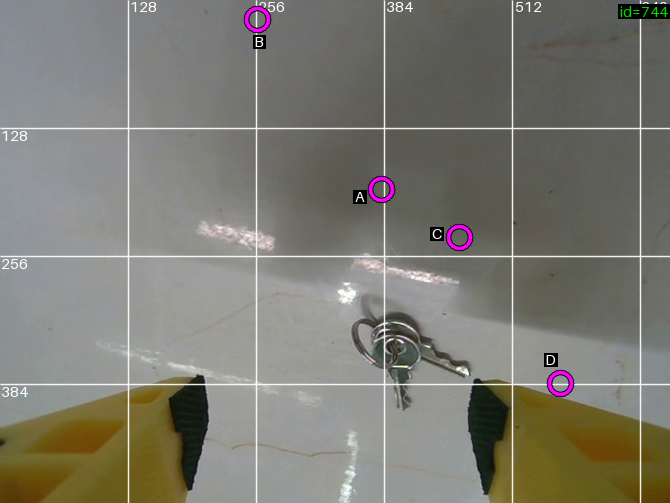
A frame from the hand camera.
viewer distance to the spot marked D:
4.5 inches.
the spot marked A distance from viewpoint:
4.1 inches.
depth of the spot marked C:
4.1 inches.
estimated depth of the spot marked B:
3.7 inches.
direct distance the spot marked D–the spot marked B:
4.9 inches.
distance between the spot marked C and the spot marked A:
0.9 inches.
